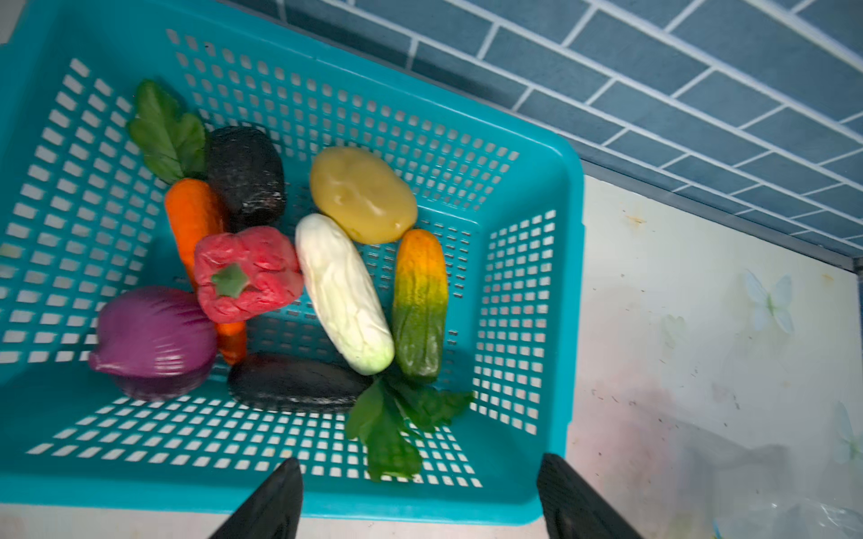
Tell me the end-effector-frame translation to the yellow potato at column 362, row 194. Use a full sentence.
Move the gripper 0.042 meters to the left, 0.047 meters up and 0.182 meters forward.
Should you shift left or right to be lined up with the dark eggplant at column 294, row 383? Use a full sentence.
The side of the gripper that the dark eggplant at column 294, row 383 is on is the left.
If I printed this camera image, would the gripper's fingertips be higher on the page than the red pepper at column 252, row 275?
No.
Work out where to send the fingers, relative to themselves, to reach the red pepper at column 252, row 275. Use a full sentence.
Expressed in the hand's own frame, the displacement to the red pepper at column 252, row 275 is 0.110 meters to the left, 0.007 meters up and 0.127 meters forward.
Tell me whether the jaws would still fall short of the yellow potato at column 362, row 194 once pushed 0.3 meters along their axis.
No.
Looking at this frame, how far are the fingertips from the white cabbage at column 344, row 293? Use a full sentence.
The distance from the fingertips to the white cabbage at column 344, row 293 is 0.166 meters.
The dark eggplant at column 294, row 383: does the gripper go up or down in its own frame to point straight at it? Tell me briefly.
The gripper should go down.
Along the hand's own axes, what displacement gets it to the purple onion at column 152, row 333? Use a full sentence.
The gripper should go 0.171 meters to the left, 0.020 meters down and 0.104 meters forward.
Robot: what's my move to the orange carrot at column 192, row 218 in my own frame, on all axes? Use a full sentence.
Measured from the fingertips in the gripper frame, the orange carrot at column 192, row 218 lies 0.171 meters to the left, 0.033 meters up and 0.171 meters forward.
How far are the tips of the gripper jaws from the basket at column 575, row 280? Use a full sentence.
The basket at column 575, row 280 sits 0.187 meters from the gripper's fingertips.
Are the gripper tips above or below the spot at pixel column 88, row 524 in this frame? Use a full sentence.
In the frame, the gripper tips are above the spot at pixel column 88, row 524.
